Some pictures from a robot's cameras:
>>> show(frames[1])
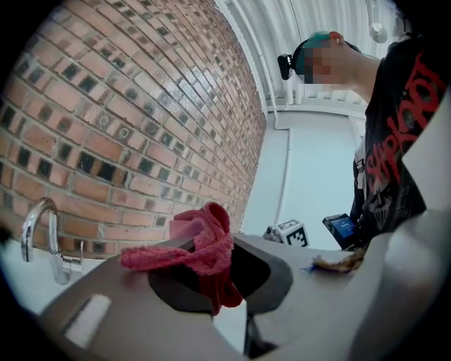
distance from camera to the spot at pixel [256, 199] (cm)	126.3
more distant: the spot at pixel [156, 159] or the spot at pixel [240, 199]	spot at pixel [240, 199]
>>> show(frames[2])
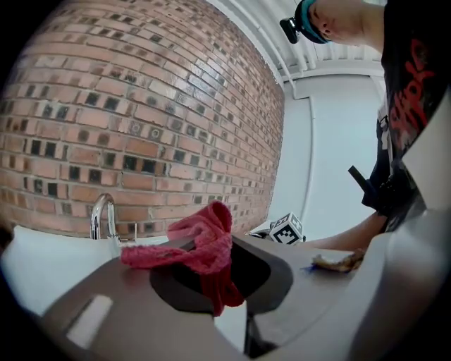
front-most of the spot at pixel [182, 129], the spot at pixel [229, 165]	spot at pixel [182, 129]
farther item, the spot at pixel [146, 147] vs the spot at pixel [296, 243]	spot at pixel [146, 147]
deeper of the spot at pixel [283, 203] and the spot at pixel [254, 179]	spot at pixel [283, 203]
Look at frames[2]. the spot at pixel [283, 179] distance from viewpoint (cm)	119.7
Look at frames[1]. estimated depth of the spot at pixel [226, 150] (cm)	70.2
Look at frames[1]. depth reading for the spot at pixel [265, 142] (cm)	145.6
